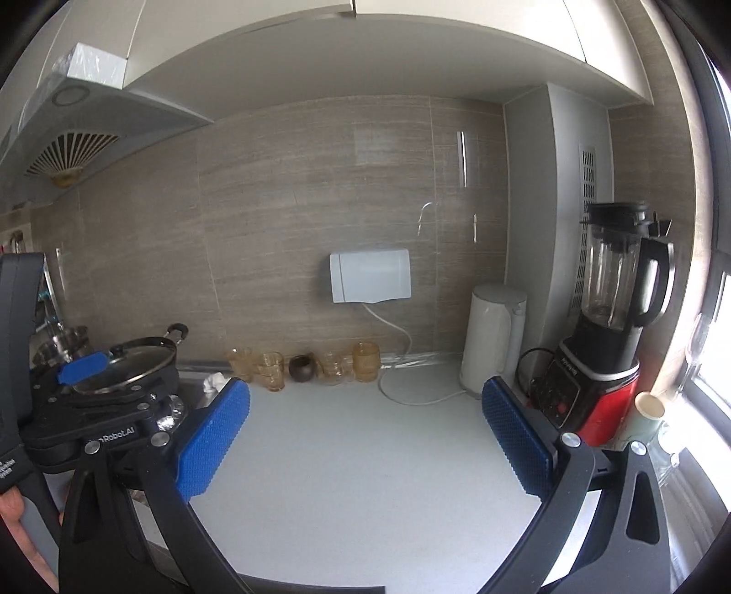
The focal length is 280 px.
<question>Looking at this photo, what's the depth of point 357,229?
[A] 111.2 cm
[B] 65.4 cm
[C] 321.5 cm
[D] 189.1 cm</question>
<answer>B</answer>
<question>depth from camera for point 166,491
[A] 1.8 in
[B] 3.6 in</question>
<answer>A</answer>
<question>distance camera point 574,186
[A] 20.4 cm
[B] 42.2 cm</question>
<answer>B</answer>
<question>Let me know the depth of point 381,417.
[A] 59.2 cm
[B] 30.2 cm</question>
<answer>A</answer>
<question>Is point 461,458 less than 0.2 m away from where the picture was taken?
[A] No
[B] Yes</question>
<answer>A</answer>
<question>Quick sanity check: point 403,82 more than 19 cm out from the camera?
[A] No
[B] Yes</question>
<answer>B</answer>
